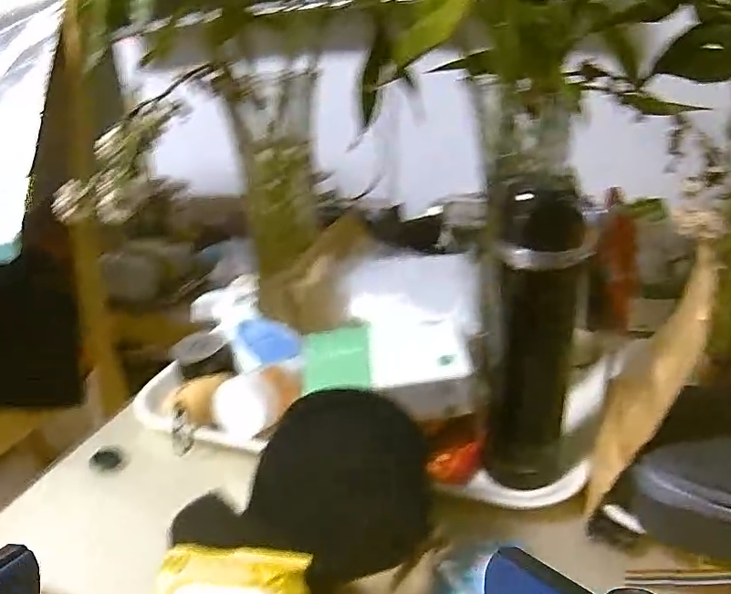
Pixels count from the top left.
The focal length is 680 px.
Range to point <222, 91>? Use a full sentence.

Point <222, 91> sits 653 mm from the camera.

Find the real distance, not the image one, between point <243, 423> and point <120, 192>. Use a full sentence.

As the crow flies, point <243, 423> to point <120, 192> is 225 mm.

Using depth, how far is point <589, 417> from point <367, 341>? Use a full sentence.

The real-world distance between point <589, 417> and point <367, 341> is approximately 220 mm.

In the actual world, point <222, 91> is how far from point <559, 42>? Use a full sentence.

The real-world distance between point <222, 91> and point <559, 42> is approximately 327 mm.

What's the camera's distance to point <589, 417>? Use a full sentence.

From the lens, point <589, 417> is about 606 mm away.

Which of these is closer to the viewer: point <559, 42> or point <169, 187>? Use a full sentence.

Between point <559, 42> and point <169, 187>, the one that comes first in depth is point <559, 42>.

